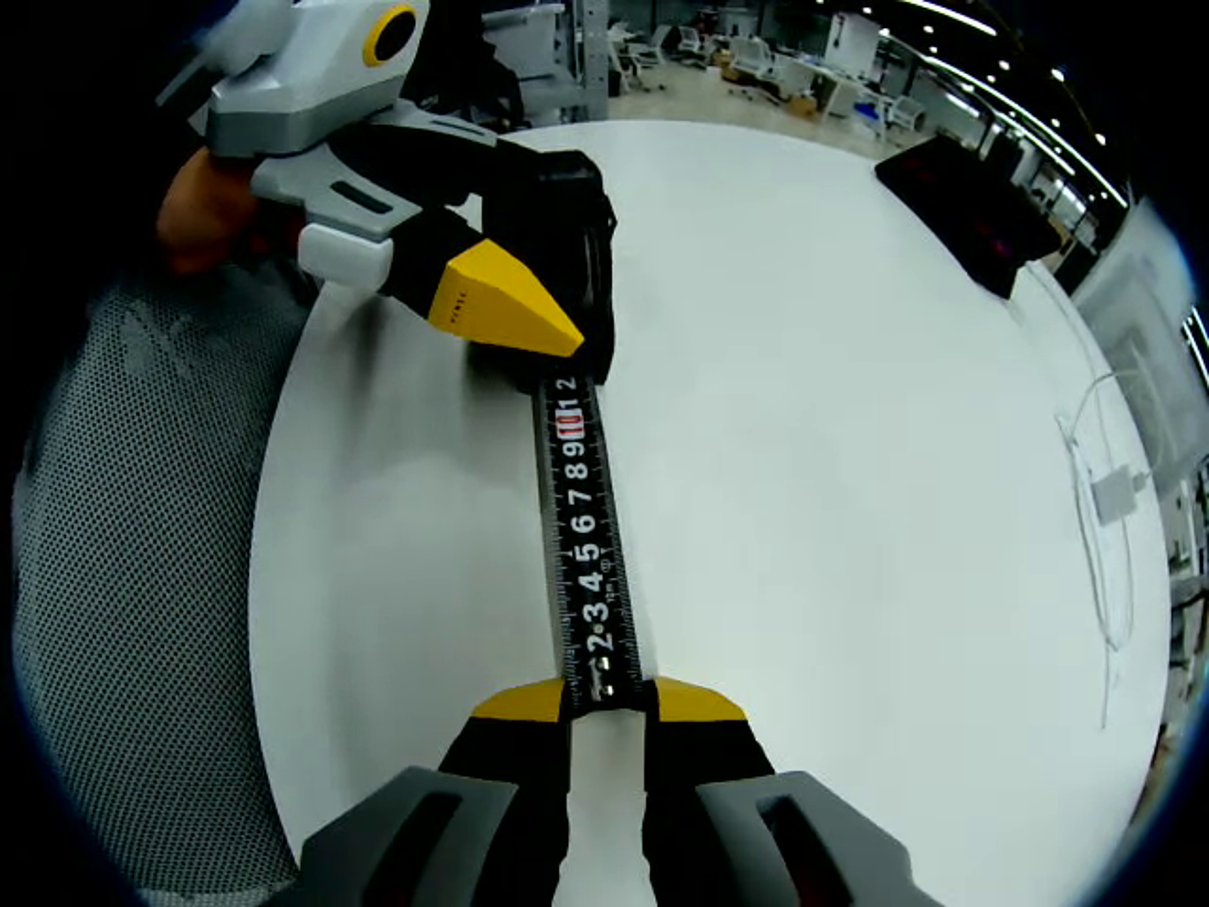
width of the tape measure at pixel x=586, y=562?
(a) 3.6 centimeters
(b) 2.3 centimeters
b
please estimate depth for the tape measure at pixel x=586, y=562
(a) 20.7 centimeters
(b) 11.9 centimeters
b
